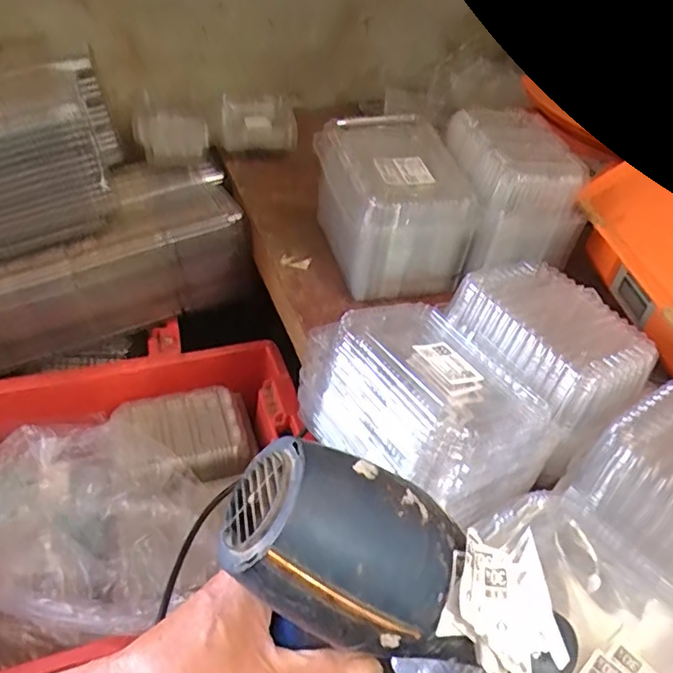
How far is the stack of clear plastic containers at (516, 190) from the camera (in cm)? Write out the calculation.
Edges: (512, 109), (512, 262)
Actual size ≈ 22.2 cm
Size in pixels = 262 - 109 = 153 px
Focal length ≈ 590 px
Distance from the camera = focal length * actual size / size in pixels = 590 * 22.2 / 153 = 85.6 cm
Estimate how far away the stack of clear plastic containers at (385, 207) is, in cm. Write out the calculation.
Edges: (395, 115), (395, 298)
Actual size ≈ 25.9 cm
Size in pixels = 298 - 115 = 183 px
Distance from the camera = focal length * actual size / size in pixels = 590 * 25.9 / 183 = 83.5 cm
